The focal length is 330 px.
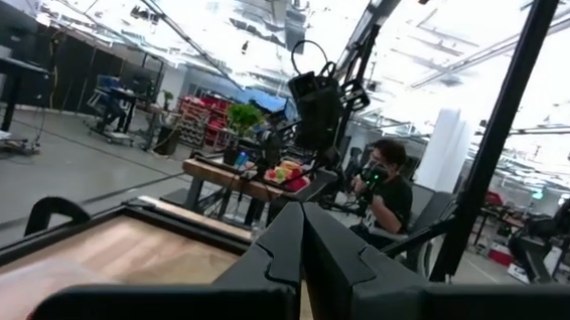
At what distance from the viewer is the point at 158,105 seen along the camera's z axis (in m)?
5.451

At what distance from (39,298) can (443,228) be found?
0.721 m

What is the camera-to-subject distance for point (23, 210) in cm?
239.3

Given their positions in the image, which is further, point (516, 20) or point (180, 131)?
point (180, 131)

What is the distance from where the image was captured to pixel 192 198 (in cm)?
187.0

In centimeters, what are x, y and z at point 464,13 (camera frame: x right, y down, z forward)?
(189.4, -154.5, 347.2)

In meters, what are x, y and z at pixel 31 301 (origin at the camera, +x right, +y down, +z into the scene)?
(-0.306, 0.171, 0.382)

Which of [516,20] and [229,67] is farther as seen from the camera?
[229,67]

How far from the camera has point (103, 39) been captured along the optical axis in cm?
531.2

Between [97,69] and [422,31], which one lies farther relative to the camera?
[97,69]

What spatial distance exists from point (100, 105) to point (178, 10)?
6.709ft

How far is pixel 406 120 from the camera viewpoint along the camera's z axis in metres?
5.001

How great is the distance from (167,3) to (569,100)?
5.857m

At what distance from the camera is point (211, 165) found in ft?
6.223

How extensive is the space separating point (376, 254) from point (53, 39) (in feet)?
18.095

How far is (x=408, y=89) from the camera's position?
4874 millimetres

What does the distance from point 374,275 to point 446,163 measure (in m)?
4.846

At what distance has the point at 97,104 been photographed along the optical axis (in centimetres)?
533.3

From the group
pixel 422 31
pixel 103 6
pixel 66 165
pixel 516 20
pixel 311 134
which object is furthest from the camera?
pixel 103 6

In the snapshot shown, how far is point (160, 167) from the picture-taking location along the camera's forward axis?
188.19 inches

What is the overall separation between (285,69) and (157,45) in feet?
7.274

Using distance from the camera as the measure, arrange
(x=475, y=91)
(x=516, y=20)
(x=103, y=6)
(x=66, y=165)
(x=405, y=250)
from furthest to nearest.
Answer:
1. (x=103, y=6)
2. (x=475, y=91)
3. (x=66, y=165)
4. (x=516, y=20)
5. (x=405, y=250)

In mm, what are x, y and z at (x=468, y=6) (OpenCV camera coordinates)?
(1862, -1557, 3338)
